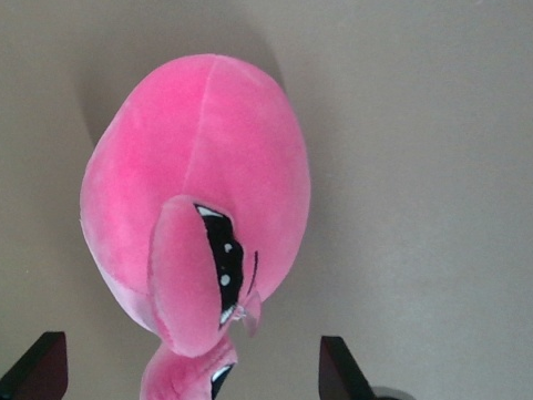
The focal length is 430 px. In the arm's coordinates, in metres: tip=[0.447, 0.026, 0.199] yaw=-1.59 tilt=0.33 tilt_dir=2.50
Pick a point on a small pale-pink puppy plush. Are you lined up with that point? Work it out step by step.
Small pale-pink puppy plush: at (211, 227)
Going straight down, the gripper lands at: (195, 356)
Offset right in the picture ≈ 0.002 m
Offset up in the picture ≈ 0.044 m
Picture right, in the arm's axes = (cos(yaw), sin(yaw)) = (cos(-1.59), sin(-1.59)) = (-0.019, -1.000)
Picture up, in the arm's axes = (-sin(yaw), cos(yaw)) = (1.000, -0.019)
Move = offset right · picture right + offset up · picture up = 0.002 · (-0.019, -1.000) + 0.044 · (1.000, -0.019) = (0.044, -0.003) m
Goal = tip + move = (0.447, 0.026) + (0.044, -0.003) = (0.491, 0.023) m
Length of the move = √(0.044² + (-0.003)²) = 0.044 m
Lined up (within 0.02 m)? 0.044 ≥ 0.02, so no
